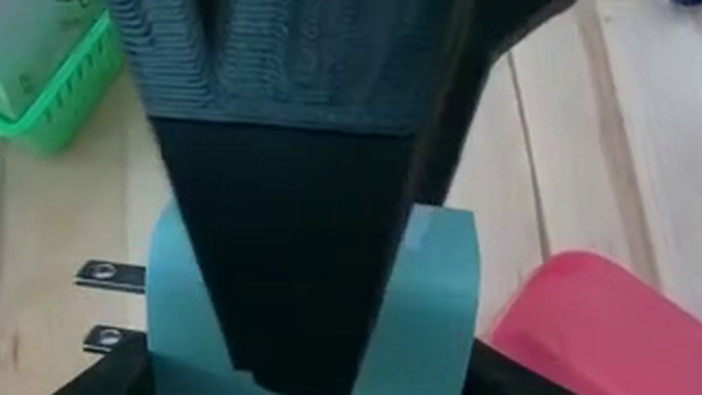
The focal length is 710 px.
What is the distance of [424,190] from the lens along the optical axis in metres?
0.125

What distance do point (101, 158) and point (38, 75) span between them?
4.3cm

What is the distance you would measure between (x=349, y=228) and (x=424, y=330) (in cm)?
2.6

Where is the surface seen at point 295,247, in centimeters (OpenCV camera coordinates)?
(-0.6, 0.5, 7.2)

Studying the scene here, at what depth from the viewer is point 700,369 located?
0.252m

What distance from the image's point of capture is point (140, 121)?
30.4 cm

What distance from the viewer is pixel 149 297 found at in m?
0.090

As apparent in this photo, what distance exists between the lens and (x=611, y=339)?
276mm

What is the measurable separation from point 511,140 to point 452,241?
0.238m

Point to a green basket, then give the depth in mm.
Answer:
(49, 121), 257 mm

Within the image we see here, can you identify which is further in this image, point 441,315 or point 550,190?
point 550,190

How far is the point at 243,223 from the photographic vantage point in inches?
2.82

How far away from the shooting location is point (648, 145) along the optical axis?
1.094ft

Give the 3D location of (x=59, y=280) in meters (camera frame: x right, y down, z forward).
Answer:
(-0.119, 0.034, 0.273)

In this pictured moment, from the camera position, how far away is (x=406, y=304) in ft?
0.292

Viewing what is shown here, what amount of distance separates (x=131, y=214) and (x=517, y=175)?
0.166m

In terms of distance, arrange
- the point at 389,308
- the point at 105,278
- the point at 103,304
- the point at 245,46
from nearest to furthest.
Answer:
the point at 245,46 < the point at 389,308 < the point at 105,278 < the point at 103,304

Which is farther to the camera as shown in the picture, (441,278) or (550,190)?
(550,190)
